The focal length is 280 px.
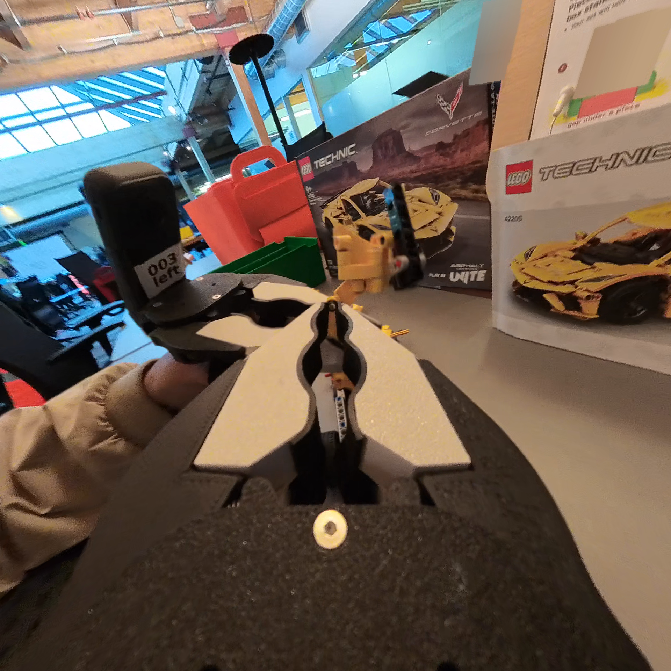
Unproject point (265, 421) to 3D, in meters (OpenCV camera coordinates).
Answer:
(-0.019, 0.023, 0.074)

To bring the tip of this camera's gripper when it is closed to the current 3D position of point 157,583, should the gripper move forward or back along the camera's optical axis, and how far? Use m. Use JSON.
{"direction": "back", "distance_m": 0.109}

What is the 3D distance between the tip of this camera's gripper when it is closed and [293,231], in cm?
75.4

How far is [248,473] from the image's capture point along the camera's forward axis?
6.3 centimetres

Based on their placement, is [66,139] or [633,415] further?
[66,139]

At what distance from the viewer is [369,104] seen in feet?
14.46

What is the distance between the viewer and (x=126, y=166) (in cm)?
16.2

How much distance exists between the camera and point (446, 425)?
0.07 m

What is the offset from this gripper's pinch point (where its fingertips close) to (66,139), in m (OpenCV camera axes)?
(-4.564, -3.305, 4.620)

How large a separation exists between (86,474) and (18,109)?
7.05m

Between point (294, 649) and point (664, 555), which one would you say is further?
point (664, 555)

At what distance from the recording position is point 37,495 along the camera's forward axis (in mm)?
252

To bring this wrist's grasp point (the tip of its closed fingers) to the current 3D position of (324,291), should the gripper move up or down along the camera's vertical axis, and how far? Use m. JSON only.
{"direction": "up", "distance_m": 0.085}

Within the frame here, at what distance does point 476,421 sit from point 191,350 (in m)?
0.15

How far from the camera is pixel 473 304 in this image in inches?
16.04

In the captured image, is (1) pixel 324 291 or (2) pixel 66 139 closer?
(1) pixel 324 291

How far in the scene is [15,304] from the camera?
2.86 m

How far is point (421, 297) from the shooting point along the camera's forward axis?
18.53 inches

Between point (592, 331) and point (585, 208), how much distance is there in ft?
0.36

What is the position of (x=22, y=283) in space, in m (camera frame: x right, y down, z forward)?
(-3.604, -0.593, 3.239)

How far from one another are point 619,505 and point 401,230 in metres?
0.22

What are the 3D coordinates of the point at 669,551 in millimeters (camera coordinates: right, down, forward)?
(181, 117, 152)

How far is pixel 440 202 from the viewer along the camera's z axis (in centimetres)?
39.9

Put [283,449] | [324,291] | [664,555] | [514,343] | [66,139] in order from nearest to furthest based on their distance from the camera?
[283,449]
[664,555]
[514,343]
[324,291]
[66,139]

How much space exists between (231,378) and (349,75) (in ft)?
20.66

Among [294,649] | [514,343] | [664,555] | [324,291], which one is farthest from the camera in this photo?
[324,291]

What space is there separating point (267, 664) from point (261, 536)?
0.01 meters
